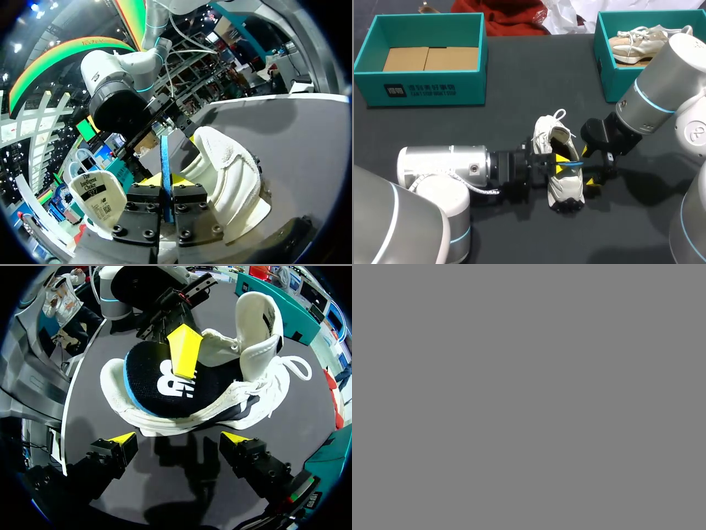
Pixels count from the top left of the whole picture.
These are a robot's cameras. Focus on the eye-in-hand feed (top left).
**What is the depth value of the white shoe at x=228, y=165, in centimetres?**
I'd estimate 8.5 centimetres.

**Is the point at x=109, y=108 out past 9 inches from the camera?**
nope

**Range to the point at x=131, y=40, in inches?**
The camera is 150.4 inches from the point at x=131, y=40.

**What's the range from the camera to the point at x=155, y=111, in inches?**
It's roughly 6.4 inches from the lens.

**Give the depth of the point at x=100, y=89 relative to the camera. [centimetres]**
It's roughly 11.7 centimetres from the lens.

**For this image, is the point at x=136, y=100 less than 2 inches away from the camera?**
nope

